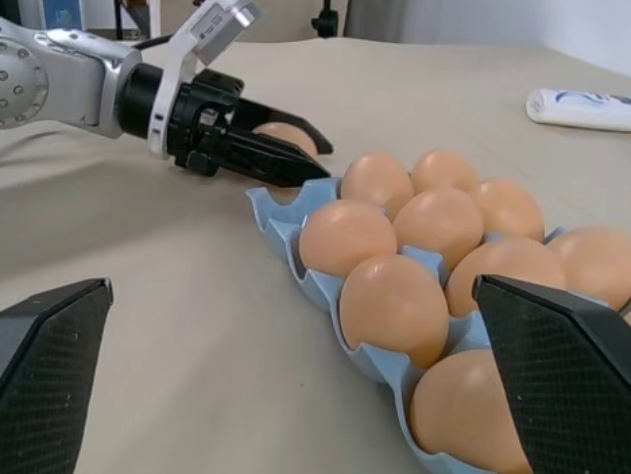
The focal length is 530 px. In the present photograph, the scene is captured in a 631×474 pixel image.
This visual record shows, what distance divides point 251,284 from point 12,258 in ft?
0.409

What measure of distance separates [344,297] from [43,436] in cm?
14.7

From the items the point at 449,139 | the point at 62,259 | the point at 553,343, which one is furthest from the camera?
the point at 449,139

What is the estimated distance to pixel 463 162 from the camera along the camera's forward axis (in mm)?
323

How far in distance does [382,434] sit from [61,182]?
259mm

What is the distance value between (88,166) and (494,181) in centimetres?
26.2

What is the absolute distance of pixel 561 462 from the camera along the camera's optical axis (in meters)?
0.078

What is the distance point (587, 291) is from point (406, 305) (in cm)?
9.3

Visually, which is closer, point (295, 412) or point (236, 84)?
point (295, 412)

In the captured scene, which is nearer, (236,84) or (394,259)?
(394,259)

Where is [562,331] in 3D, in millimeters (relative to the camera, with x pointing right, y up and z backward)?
(35, -14, -79)

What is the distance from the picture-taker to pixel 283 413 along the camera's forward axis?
0.661 ft

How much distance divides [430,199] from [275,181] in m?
0.124

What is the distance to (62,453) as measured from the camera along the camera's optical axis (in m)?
0.075

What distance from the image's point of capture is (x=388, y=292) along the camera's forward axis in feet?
0.659

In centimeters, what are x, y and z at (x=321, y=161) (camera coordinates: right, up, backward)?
(0.4, 5.9, -41.9)

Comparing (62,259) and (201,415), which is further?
(62,259)

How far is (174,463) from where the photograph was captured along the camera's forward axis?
17.6 cm

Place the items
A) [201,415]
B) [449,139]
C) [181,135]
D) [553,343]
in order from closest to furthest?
1. [553,343]
2. [201,415]
3. [181,135]
4. [449,139]

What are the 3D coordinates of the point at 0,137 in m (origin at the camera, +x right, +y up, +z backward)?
(-0.237, 0.076, -0.385)

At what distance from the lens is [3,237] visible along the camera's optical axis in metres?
0.278

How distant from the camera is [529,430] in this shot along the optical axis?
8.8 cm

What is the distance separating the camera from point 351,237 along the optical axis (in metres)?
0.232
